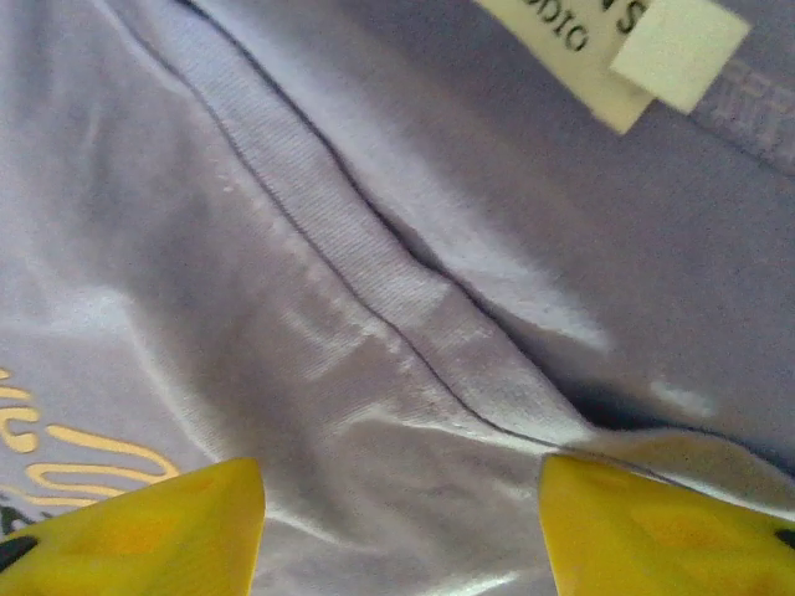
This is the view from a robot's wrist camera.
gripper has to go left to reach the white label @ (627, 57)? No.
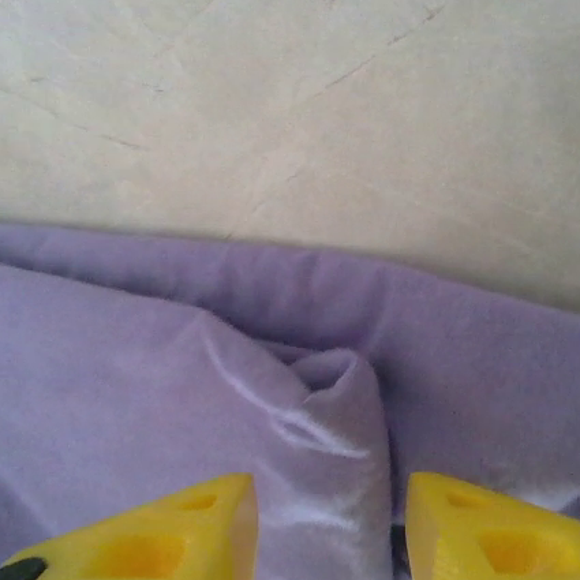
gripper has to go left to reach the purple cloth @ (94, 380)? Yes.
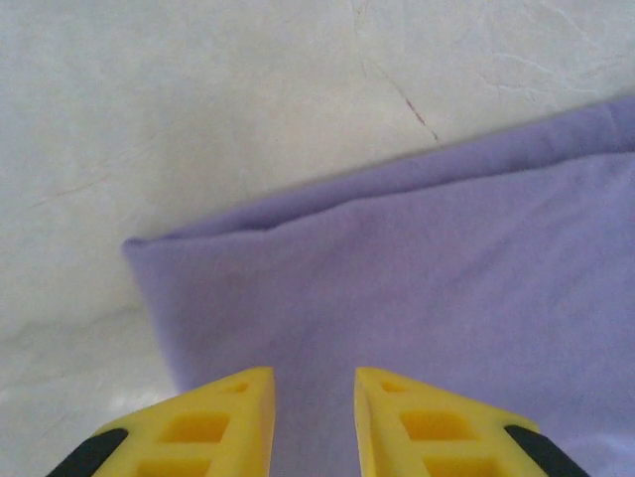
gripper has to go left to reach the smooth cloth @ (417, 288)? No.
